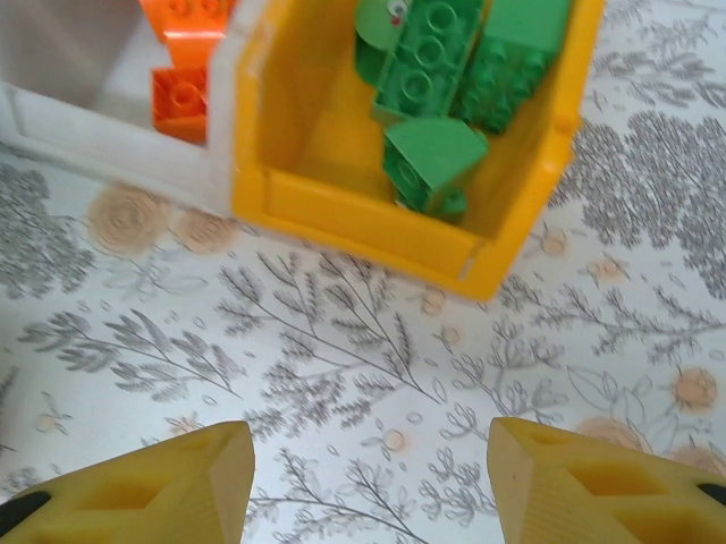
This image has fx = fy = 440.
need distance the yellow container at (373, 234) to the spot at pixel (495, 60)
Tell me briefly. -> Roughly 9.0 cm in a straight line.
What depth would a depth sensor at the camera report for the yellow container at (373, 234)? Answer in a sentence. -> The camera is 18.4 cm from the yellow container at (373, 234).
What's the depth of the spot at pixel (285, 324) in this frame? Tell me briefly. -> Approximately 21.3 cm.
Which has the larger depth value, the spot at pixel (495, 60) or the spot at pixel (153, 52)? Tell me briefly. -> Farther: the spot at pixel (153, 52)
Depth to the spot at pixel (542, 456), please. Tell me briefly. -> Estimated at 7.2 cm.
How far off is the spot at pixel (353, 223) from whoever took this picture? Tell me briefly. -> Estimated at 18.4 cm.
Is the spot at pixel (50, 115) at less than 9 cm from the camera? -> no
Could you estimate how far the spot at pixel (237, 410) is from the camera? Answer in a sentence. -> The spot at pixel (237, 410) sits about 20.3 cm away.
